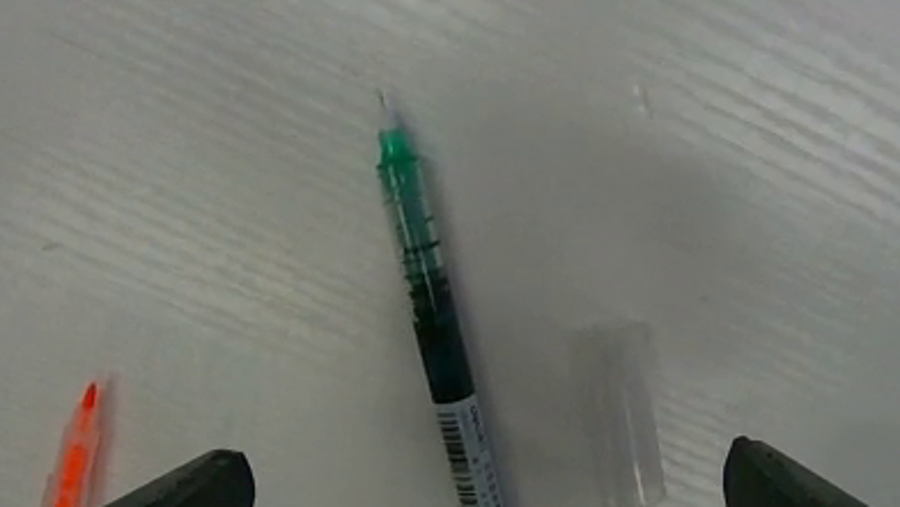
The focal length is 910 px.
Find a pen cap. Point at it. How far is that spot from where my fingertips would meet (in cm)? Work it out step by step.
Where the fingertips would meet: pixel (486, 463), depth ≈ 14.9 cm
Pen cap: pixel (609, 352), depth ≈ 19.6 cm
Forward = object depth − fingertip depth = 19.6 − 14.9 = 4.7 cm
Right of the fingertips ≈ 2.5 cm
Down from the fingertips ≈ -1.8 cm
Total distance = √(forward² + right² + down²) = √(4.7² + 2.5² + (-1.8)²) = 5.6 cm
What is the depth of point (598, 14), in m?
0.176
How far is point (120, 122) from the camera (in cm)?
18.8
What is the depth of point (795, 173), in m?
0.182
